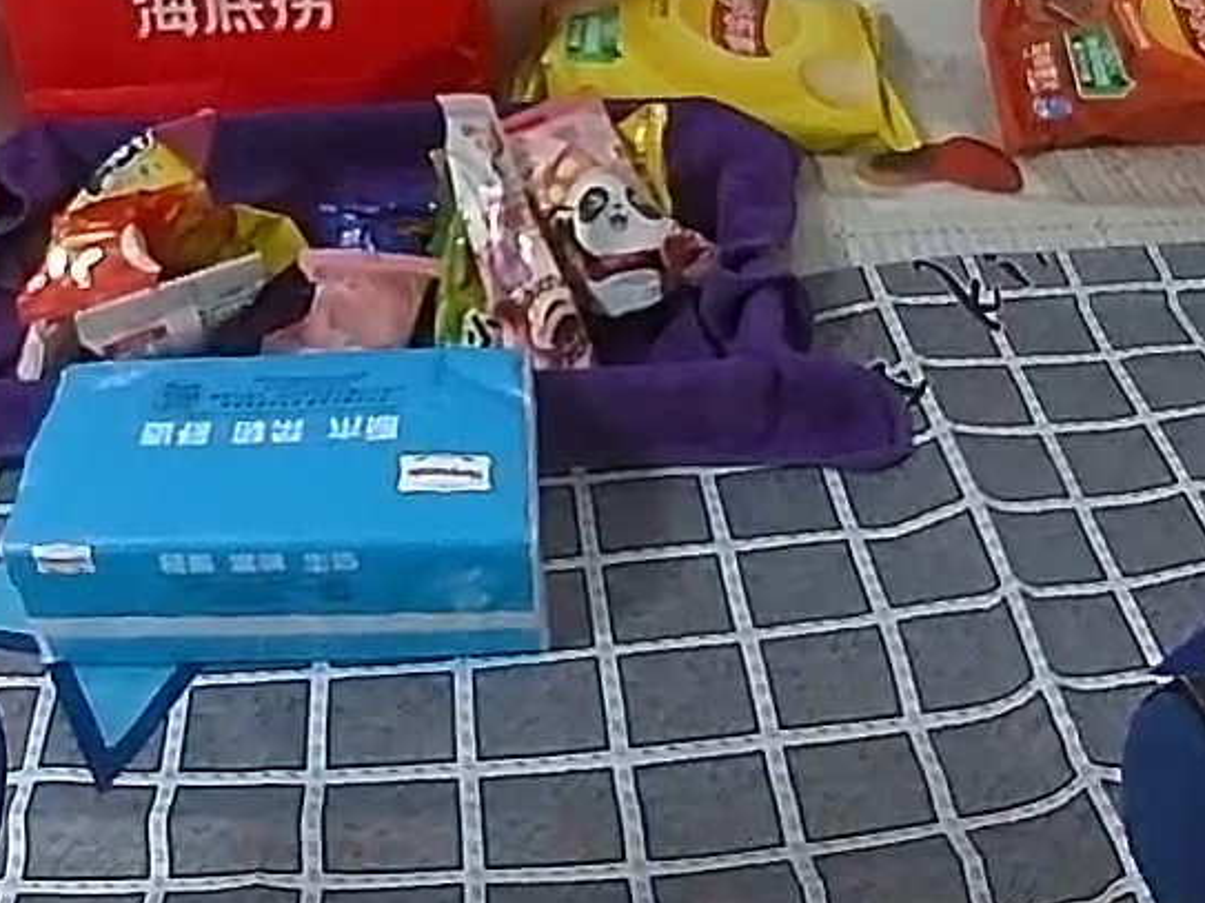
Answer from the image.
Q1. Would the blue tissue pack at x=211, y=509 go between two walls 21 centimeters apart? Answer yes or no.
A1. yes

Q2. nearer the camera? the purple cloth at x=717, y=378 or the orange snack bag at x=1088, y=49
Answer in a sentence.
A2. The purple cloth is closer to the camera.

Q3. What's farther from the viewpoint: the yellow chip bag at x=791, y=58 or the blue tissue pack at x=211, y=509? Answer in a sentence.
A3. The yellow chip bag lies farther out.

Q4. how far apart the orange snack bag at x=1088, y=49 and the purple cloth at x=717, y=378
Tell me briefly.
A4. approx 33.2 centimeters

